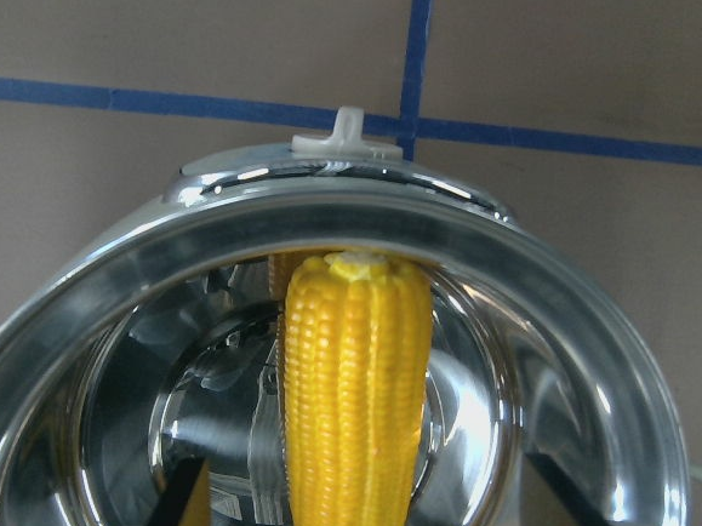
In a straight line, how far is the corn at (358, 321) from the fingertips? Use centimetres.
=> 4.9 centimetres away.
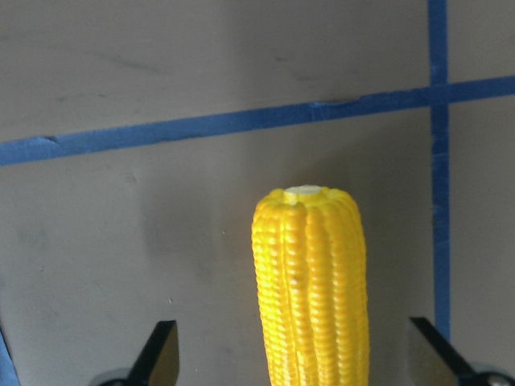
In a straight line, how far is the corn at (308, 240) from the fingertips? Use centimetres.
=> 4.2 centimetres away.
